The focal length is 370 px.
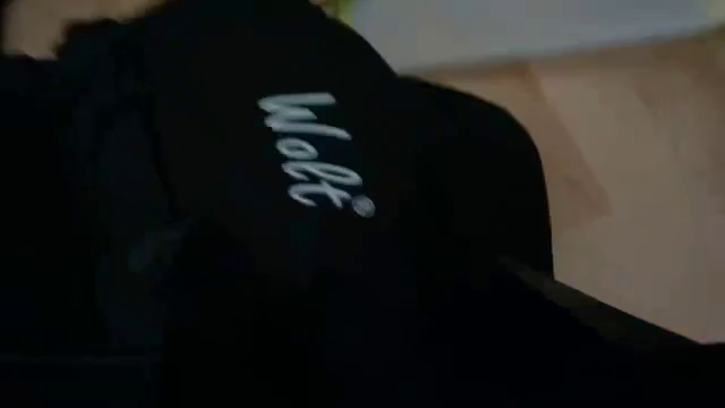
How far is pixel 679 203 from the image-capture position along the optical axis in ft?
0.634

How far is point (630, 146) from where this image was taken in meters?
0.207

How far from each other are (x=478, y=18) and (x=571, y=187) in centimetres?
13.4

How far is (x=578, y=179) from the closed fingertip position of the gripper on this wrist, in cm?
15.6

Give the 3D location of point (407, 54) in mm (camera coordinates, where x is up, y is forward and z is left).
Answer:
(108, 259, -30)

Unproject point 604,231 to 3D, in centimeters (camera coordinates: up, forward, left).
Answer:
(-1.3, 20.1, -13.2)

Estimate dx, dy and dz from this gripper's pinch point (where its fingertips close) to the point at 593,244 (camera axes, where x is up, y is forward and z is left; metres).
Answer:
(-0.001, 0.091, -0.115)

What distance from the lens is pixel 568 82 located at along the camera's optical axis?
22.5cm

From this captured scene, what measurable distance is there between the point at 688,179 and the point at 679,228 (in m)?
0.028

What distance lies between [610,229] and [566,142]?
0.056m

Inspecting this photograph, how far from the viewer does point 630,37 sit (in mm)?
222

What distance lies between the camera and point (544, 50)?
0.234m

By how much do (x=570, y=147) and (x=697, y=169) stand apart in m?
0.062

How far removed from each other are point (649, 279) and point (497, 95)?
0.441 ft

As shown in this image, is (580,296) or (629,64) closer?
(580,296)

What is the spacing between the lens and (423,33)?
26.2 cm

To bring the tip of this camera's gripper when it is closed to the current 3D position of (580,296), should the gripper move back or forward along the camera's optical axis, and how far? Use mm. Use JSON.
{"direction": "back", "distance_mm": 35}

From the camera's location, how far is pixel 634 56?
8.60 inches

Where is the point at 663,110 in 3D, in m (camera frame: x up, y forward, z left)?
(0.055, 0.207, -0.170)

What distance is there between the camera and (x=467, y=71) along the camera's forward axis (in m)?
0.245

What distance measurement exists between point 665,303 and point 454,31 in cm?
20.7

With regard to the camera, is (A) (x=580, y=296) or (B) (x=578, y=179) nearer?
(A) (x=580, y=296)

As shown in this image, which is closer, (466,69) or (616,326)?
(616,326)

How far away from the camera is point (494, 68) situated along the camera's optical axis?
0.241 meters
